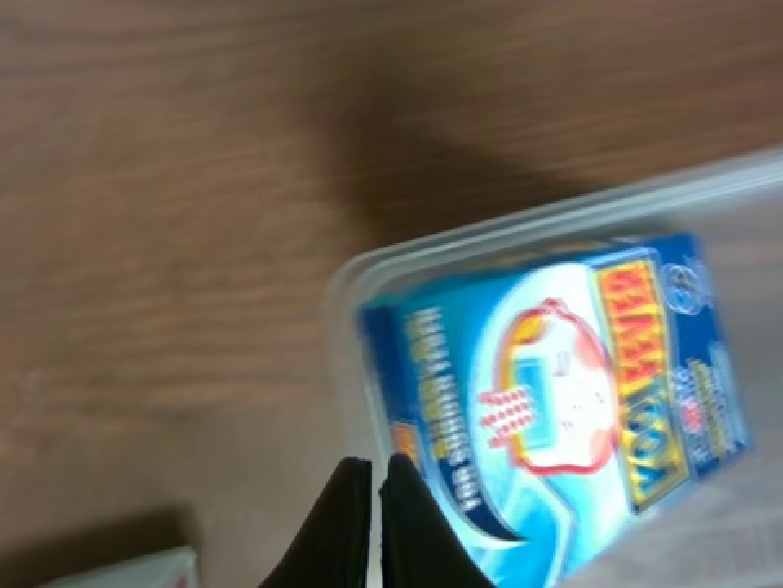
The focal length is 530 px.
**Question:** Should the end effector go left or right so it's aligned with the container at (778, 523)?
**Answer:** right

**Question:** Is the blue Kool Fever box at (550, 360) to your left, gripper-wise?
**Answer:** no

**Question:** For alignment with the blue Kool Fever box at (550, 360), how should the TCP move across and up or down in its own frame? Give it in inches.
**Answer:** 2.6 inches to the right; 1.1 inches down

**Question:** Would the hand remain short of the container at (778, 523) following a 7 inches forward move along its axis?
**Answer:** no

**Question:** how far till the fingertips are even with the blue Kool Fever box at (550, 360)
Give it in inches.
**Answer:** 3.4 inches

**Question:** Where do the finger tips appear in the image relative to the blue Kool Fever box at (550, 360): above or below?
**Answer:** below

